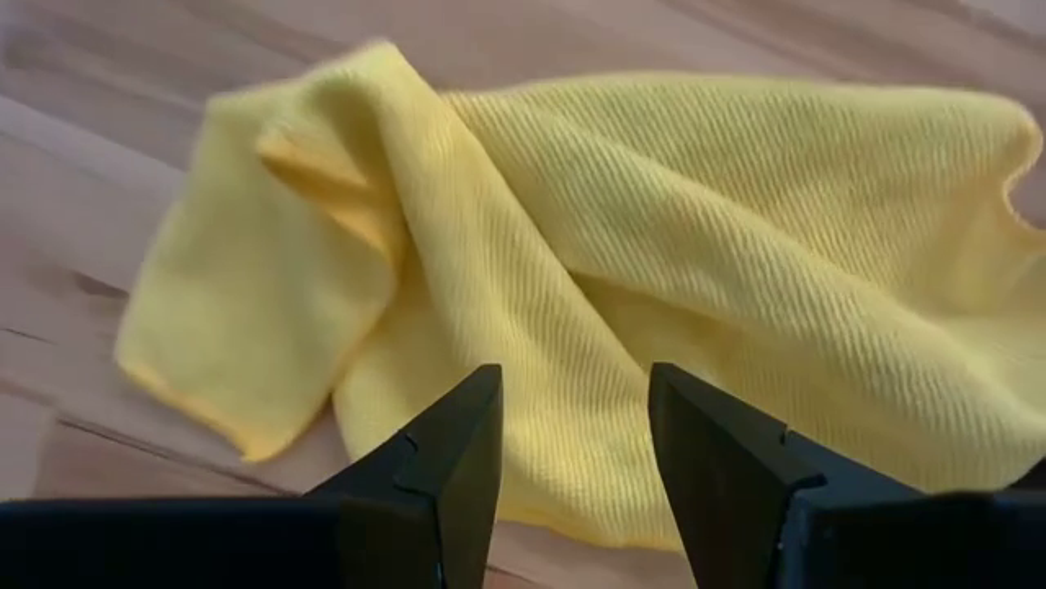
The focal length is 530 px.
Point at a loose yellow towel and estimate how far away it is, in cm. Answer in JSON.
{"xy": [654, 246], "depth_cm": 14.1}
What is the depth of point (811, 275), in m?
0.14
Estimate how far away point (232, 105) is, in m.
0.14
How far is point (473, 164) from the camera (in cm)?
13.4
